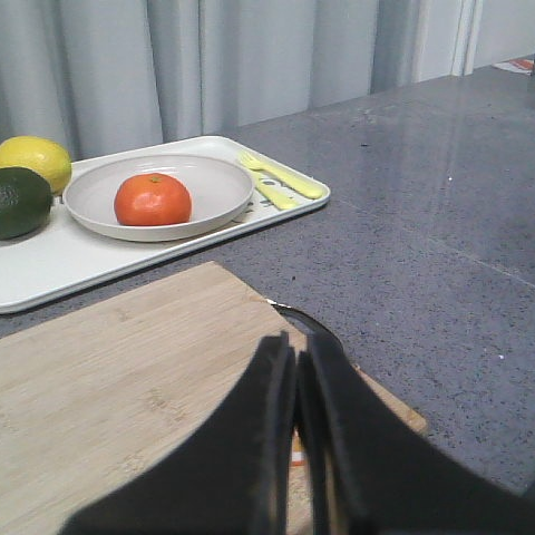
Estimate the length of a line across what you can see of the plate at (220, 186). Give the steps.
Physical span ≈ 19.3 cm
Opposite edges: (67, 207), (253, 188)
Span in pixels = √((253 - 67)² + (207 - 188)²) = 187 px
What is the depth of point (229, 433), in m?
0.078
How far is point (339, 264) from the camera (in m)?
0.513
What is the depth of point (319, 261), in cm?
51.9
